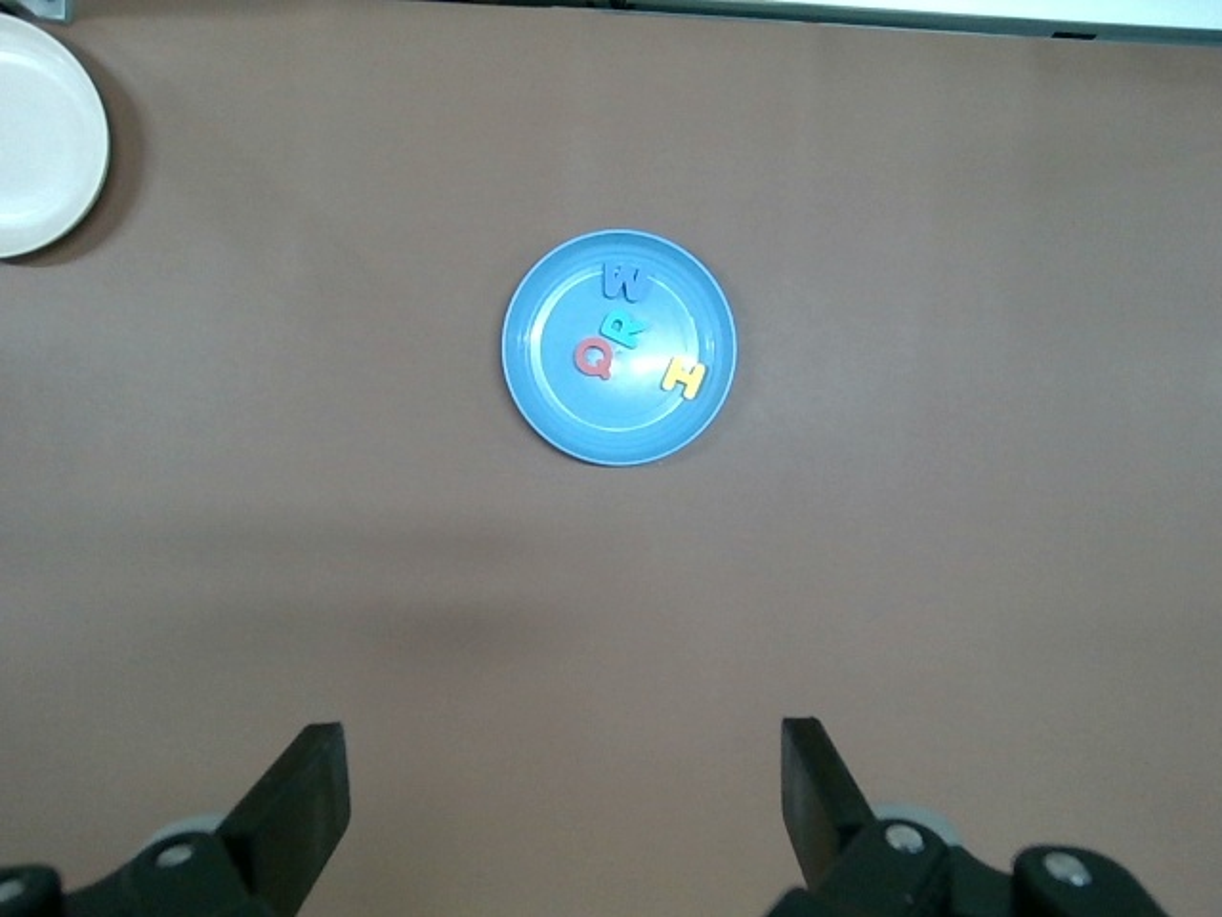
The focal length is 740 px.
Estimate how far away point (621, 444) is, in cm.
63.3
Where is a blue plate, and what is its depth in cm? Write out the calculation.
Location: (575, 411)
Opposite edges: (501, 347), (737, 347)
Span in the image = 737 - 501 = 236 px
Physical span ≈ 20.0 cm
Depth = focal length * physical span / span in the image = 740 * 20.0 / 236 = 62.7 cm
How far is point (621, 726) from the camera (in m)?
0.653
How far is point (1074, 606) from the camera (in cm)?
66.1
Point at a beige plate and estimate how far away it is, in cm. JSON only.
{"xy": [39, 134], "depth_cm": 62.0}
